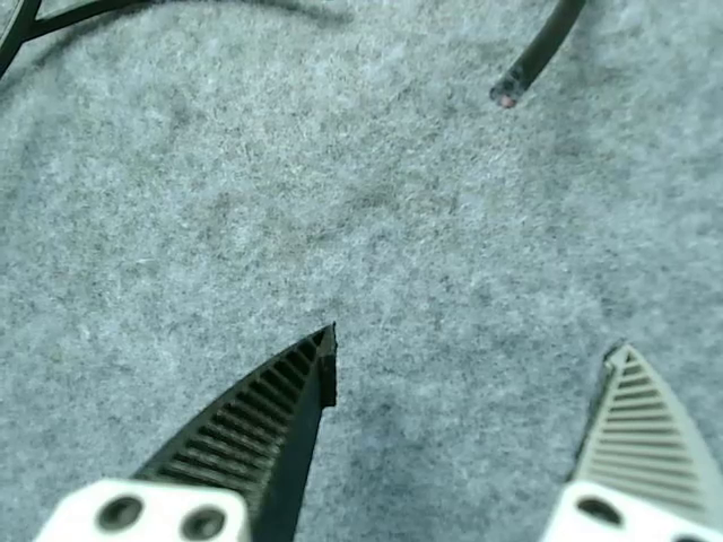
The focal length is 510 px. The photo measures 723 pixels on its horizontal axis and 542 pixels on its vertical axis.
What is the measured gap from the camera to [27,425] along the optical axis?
16.3cm

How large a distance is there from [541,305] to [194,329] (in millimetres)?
93

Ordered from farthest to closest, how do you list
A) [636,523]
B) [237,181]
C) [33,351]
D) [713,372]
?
[33,351] → [237,181] → [713,372] → [636,523]

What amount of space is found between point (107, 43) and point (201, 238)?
0.226ft

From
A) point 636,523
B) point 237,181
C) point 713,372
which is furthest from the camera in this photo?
point 237,181

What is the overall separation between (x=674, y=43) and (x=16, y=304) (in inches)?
7.80

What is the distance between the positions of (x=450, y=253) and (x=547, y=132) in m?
0.037

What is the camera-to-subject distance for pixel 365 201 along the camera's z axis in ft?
0.436

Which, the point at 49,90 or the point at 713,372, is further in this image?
the point at 49,90

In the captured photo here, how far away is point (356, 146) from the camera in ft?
0.438

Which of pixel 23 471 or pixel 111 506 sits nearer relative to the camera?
pixel 111 506

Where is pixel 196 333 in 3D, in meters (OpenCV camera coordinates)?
(-0.047, 0.018, 0.145)

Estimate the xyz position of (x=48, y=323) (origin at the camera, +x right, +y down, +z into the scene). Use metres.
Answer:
(-0.098, 0.016, 0.161)

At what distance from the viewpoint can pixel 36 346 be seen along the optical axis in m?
0.162

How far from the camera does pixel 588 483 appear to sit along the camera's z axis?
0.074 metres

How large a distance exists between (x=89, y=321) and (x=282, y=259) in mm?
67

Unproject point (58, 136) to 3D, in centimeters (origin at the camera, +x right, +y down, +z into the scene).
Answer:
(-9.5, -4.2, 16.0)

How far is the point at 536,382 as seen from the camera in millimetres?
122

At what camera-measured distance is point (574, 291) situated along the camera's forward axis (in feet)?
0.394

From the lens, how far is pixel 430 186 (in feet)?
0.423

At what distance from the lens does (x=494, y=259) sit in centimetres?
12.5

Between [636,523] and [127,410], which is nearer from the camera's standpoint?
[636,523]

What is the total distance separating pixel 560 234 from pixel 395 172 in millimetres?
43
